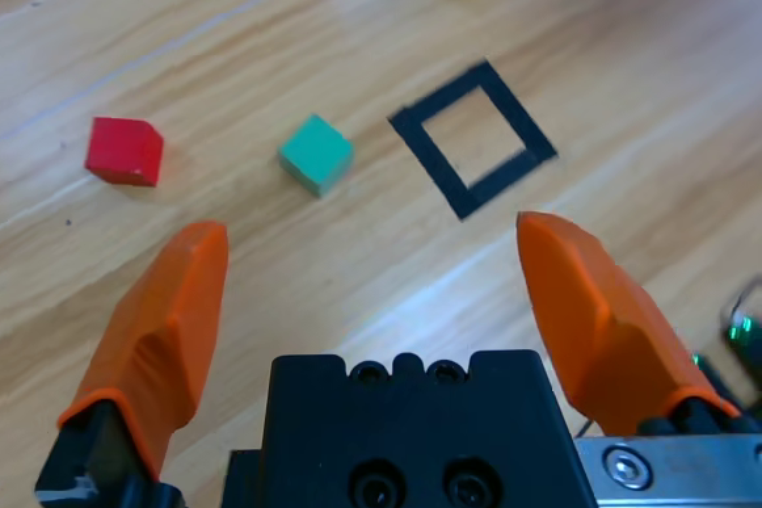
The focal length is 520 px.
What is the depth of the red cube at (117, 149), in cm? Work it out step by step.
Actual size ~ 5.2 cm
Edge pixels: (88, 145), (161, 157)
Apparent size = sqrt((161 - 88)**2 + (157 - 145)**2) = 74 px
Distance from the camera = focal length * actual size / apparent size = 520 * 5.2 / 74 = 36.5 cm
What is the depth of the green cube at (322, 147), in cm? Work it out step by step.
Actual size ~ 4.6 cm
Edge pixels: (296, 178), (338, 131)
Apparent size = sqrt((338 - 296)**2 + (178 - 131)**2) = 63 px
Distance from the camera = focal length * actual size / apparent size = 520 * 4.6 / 63 = 38.0 cm
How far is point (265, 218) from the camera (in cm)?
40.2
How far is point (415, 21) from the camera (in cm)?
44.6
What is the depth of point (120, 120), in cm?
37.4
